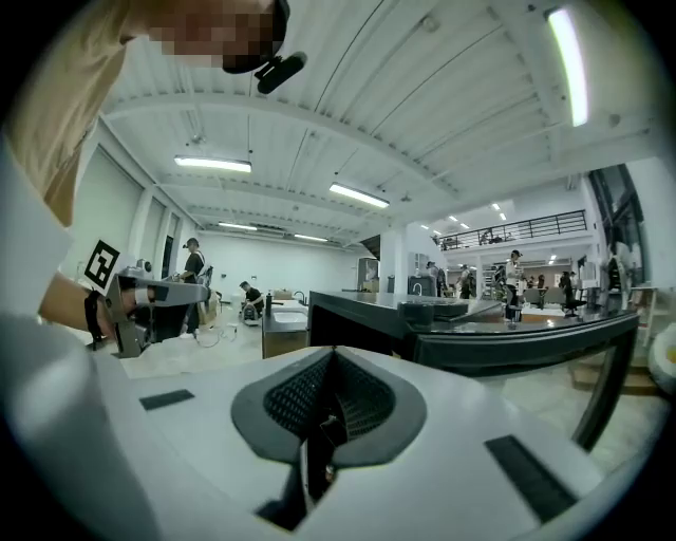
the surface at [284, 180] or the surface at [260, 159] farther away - the surface at [284, 180]
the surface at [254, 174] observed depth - 2.6 meters
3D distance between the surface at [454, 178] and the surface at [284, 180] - 3.2 meters
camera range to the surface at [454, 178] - 2.2 meters
